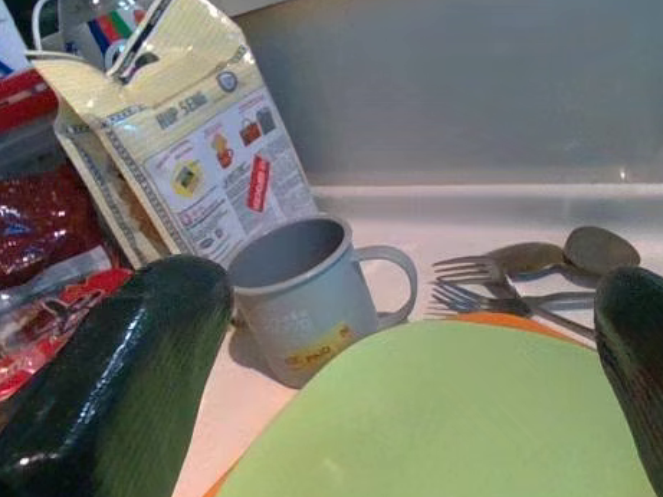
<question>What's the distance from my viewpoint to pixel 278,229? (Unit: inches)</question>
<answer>~15 in.</answer>
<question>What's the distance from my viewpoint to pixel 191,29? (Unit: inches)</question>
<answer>~18 in.</answer>
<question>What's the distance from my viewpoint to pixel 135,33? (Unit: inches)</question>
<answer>~18 in.</answer>
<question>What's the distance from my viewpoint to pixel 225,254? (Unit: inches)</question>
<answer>~17 in.</answer>
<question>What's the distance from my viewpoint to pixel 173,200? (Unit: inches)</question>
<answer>~16 in.</answer>
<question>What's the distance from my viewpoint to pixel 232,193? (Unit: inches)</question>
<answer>~17 in.</answer>
